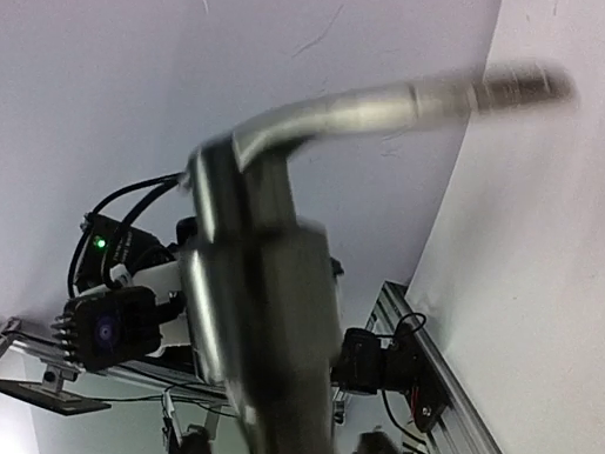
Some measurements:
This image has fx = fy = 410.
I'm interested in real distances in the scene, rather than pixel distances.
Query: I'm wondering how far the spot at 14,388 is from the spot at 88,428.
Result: 0.86 m
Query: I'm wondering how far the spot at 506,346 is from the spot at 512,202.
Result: 0.18 m
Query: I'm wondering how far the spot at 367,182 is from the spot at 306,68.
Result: 0.21 m
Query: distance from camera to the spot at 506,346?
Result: 0.42 m
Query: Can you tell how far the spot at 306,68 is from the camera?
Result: 0.60 m
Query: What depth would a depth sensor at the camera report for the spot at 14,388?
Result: 0.58 m
